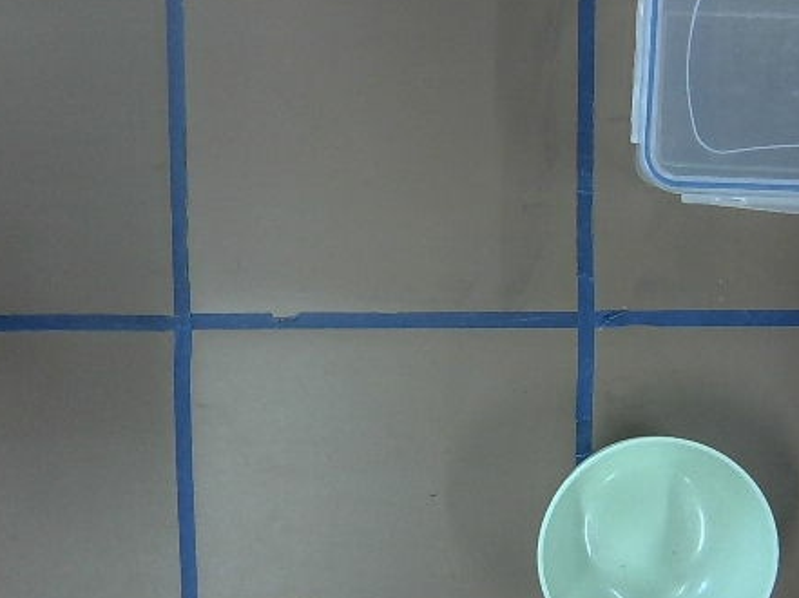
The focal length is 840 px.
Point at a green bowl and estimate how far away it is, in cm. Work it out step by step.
Position in the image: (656, 537)
Edge pixels: (539, 554), (778, 554)
Apparent size = 778 - 539 = 239 px
Actual size ~ 13.5 cm
Depth = focal length * actual size / apparent size = 840 * 13.5 / 239 = 47.4 cm
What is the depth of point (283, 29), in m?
0.50
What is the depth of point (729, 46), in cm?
43.0
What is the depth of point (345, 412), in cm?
52.1
